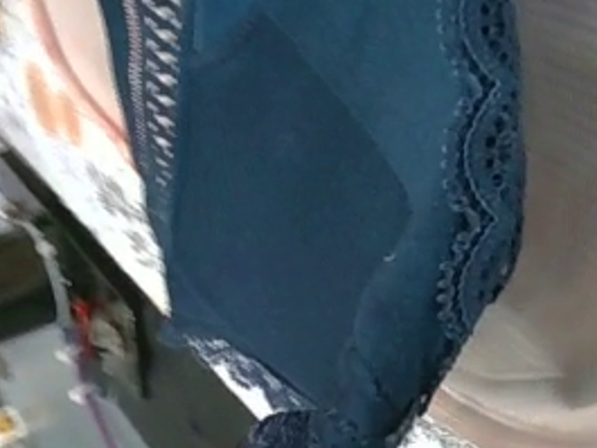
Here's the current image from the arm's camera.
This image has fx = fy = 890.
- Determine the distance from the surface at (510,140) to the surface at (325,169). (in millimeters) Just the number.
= 49
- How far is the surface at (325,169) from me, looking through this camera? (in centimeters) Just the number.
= 17.2
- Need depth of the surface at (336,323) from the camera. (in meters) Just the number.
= 0.174
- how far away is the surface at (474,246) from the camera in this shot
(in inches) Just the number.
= 4.9
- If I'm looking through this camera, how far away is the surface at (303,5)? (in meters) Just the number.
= 0.170
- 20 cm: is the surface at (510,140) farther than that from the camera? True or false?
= False.
